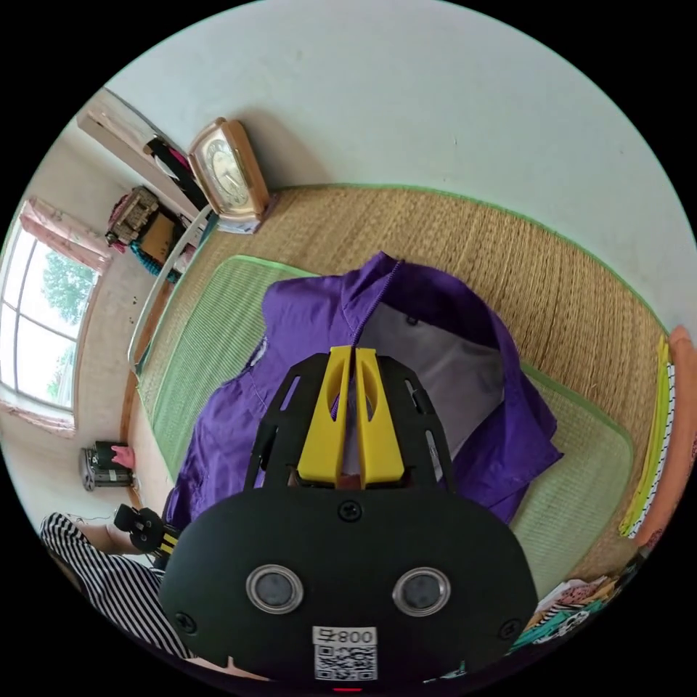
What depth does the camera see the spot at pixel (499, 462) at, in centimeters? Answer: Its depth is about 17.1 cm.
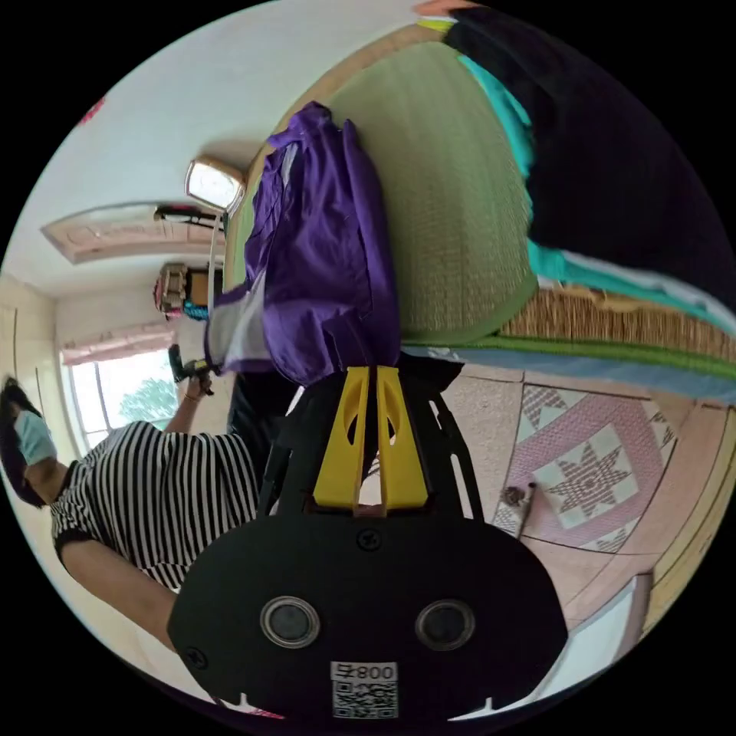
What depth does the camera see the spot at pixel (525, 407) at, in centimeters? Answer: Its depth is about 54.8 cm.
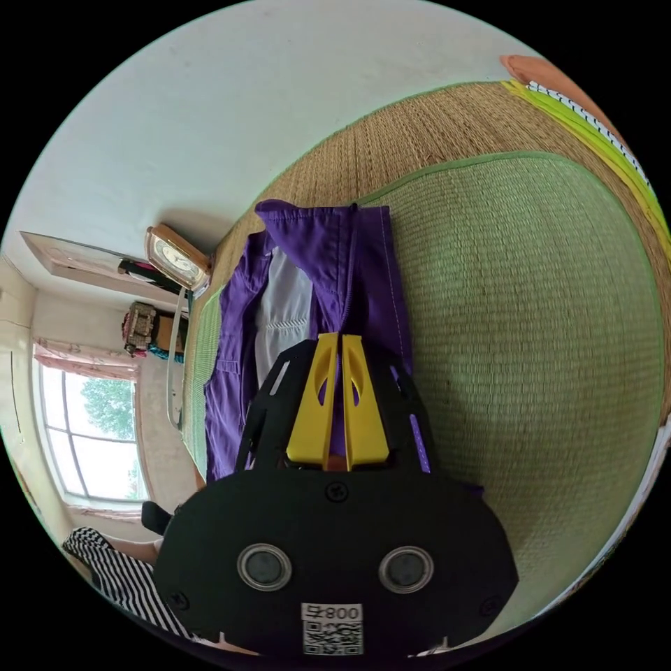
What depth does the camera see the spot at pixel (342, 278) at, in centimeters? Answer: Its depth is about 14.8 cm.
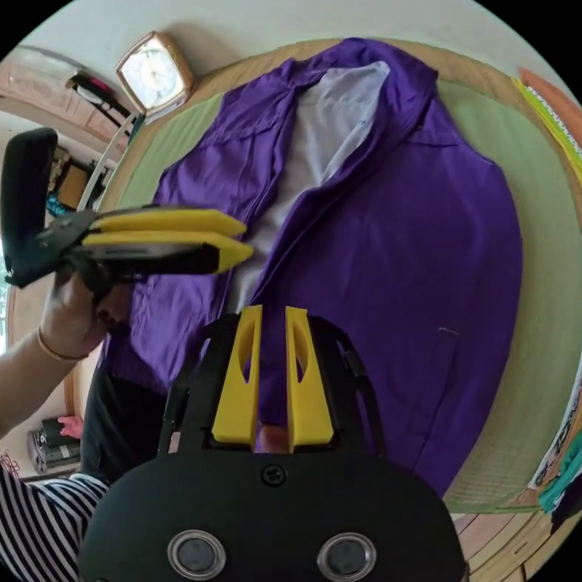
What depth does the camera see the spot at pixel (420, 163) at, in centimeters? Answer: Its depth is about 17.0 cm.
